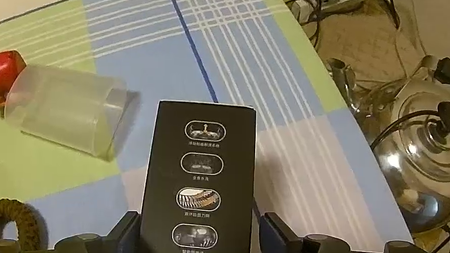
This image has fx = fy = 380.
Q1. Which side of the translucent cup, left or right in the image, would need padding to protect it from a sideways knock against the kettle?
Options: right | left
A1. right

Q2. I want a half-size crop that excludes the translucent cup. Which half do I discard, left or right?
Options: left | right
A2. left

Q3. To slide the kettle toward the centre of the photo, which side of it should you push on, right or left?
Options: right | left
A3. right

